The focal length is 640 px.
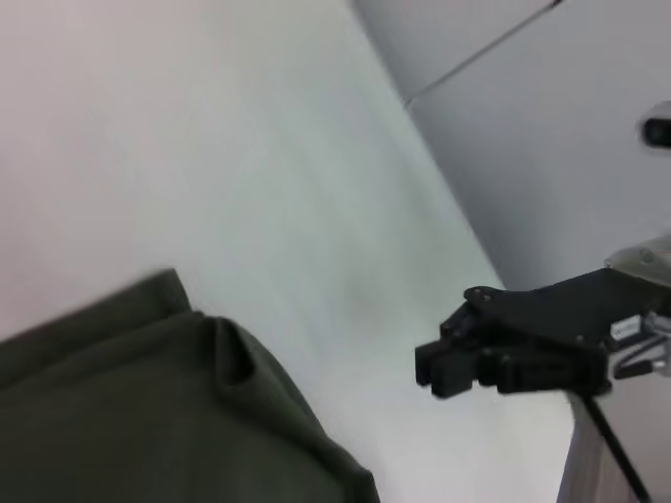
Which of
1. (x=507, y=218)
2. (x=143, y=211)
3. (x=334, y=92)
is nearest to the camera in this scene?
(x=143, y=211)

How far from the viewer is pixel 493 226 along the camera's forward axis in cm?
71.4

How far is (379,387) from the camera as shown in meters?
0.44

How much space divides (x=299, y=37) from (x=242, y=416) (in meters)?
0.35

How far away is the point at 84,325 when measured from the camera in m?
0.28

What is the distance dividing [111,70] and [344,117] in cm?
23.8

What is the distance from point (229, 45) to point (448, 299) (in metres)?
0.28

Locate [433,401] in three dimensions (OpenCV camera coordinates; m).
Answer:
(0.079, 0.111, 0.485)

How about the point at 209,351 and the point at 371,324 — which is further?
the point at 371,324

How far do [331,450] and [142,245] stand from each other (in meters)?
0.15

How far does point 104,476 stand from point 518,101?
0.54 m

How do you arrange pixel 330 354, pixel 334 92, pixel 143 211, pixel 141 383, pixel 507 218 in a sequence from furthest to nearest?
pixel 507 218
pixel 334 92
pixel 330 354
pixel 143 211
pixel 141 383

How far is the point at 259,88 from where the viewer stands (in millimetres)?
476

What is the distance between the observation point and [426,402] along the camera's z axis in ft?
1.56

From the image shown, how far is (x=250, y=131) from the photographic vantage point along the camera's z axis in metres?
0.45

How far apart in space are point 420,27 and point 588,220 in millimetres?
266

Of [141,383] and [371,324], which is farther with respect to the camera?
[371,324]

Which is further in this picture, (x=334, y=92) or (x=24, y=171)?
(x=334, y=92)

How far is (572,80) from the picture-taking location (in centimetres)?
62.4

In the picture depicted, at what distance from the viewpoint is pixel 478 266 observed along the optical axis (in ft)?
2.15

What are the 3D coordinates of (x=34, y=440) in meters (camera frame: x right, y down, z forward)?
(-0.113, 0.071, 0.248)

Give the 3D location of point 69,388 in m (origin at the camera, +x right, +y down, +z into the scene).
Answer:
(-0.107, 0.055, 0.266)

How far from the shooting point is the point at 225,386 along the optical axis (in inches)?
12.48
